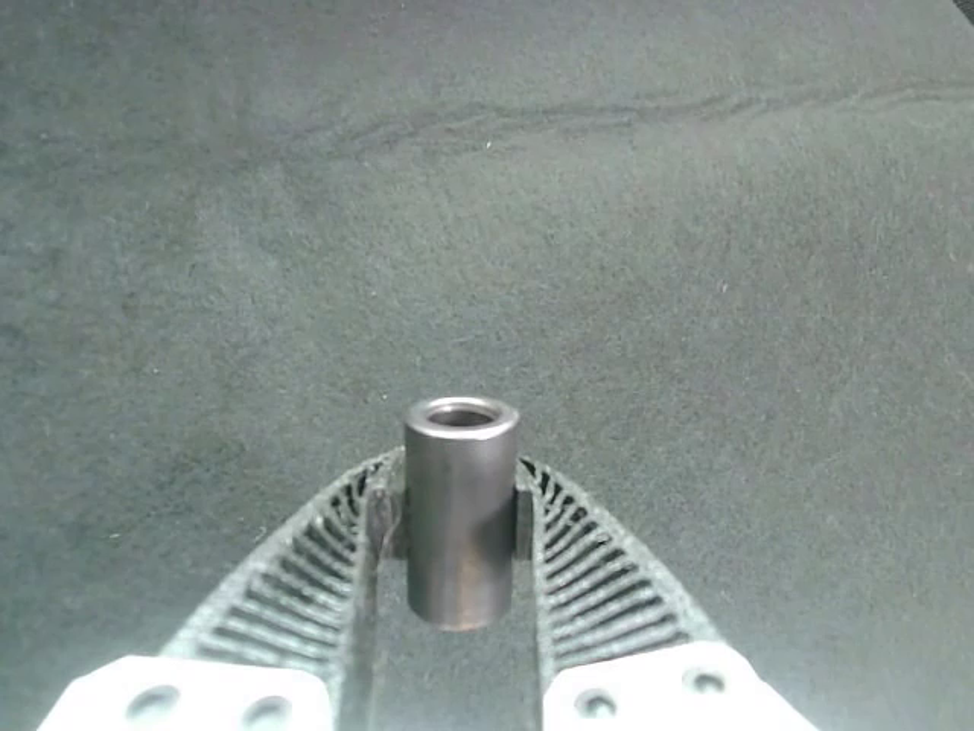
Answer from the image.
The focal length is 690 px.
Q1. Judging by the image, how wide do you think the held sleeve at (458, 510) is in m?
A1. about 0.019 meters

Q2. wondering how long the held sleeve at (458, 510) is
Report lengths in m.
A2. about 0.041 meters

